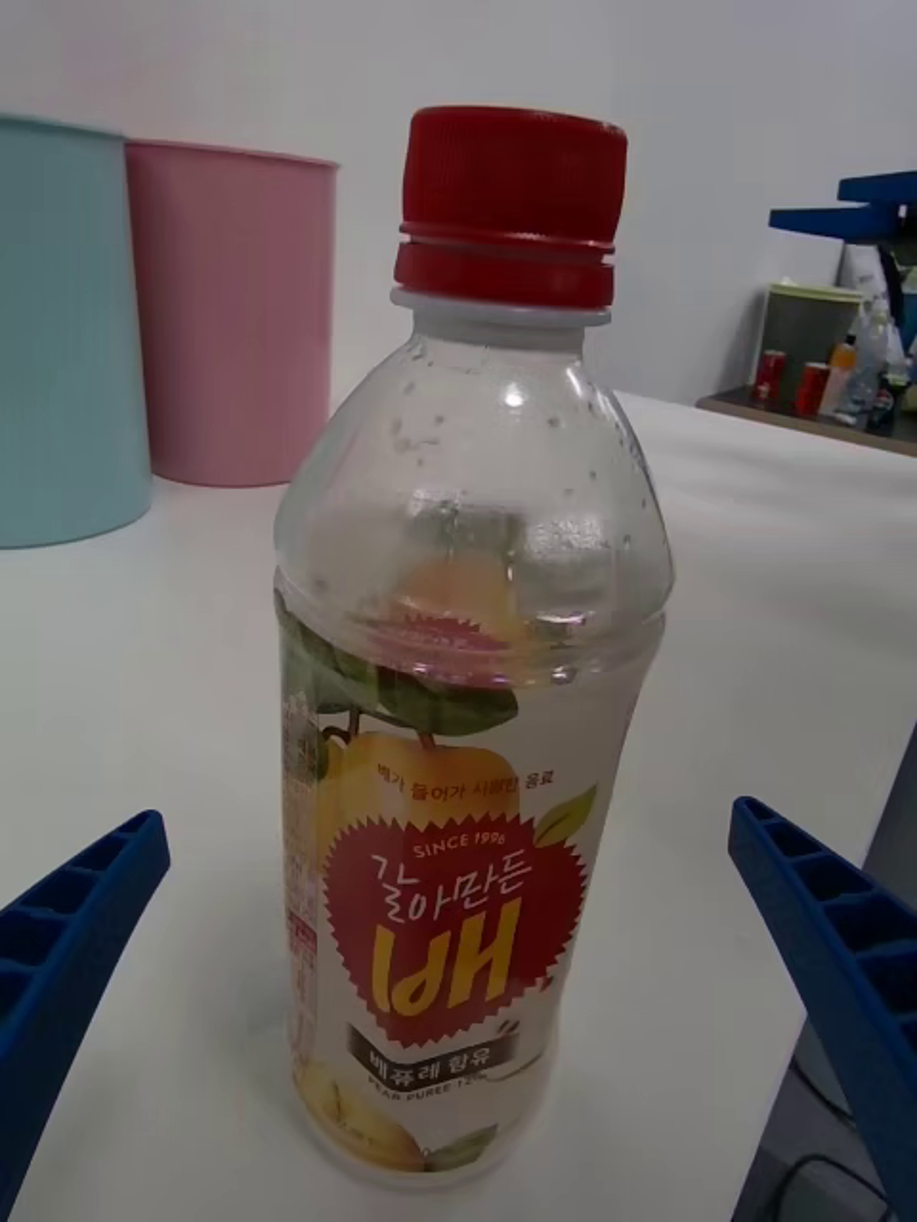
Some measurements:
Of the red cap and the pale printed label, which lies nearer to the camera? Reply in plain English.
The red cap is the nearer one.

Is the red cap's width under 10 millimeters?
No.

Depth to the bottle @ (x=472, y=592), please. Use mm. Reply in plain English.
That's 102 millimeters.

